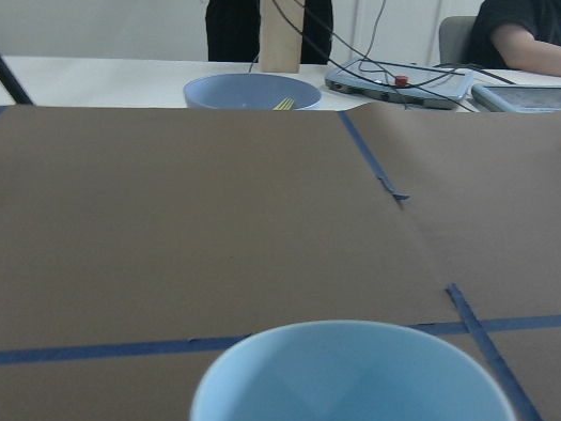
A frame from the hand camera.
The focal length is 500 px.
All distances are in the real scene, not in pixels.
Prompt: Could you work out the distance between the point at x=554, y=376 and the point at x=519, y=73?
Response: Approx. 126.0 cm.

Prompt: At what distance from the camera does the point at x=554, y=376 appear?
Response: Approx. 26.2 cm.

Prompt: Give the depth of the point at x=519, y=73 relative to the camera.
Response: Approx. 132.3 cm.

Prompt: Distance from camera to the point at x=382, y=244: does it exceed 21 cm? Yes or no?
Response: Yes.

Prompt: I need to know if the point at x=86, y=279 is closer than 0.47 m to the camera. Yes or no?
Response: Yes.

